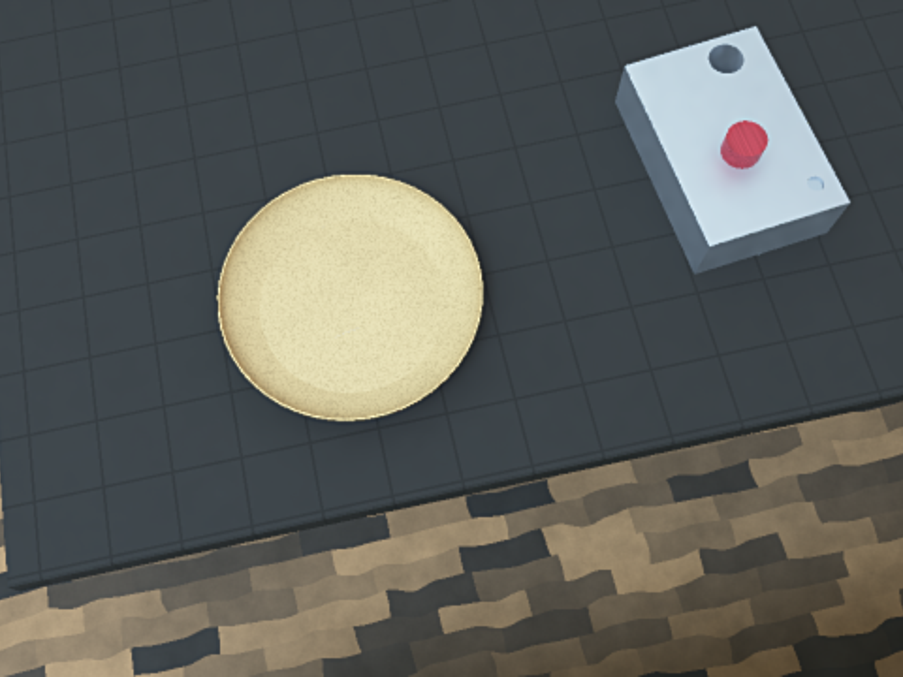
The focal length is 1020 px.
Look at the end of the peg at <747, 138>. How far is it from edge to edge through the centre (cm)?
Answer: 3 cm
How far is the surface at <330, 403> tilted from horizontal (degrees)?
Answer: 30 deg
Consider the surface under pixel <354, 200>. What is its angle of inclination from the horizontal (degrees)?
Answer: 32 deg
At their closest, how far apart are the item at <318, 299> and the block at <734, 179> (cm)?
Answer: 18 cm
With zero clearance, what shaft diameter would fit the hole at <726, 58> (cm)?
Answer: 3 cm
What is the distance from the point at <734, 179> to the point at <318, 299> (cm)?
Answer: 37 cm
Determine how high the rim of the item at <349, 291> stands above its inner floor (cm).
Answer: 3 cm
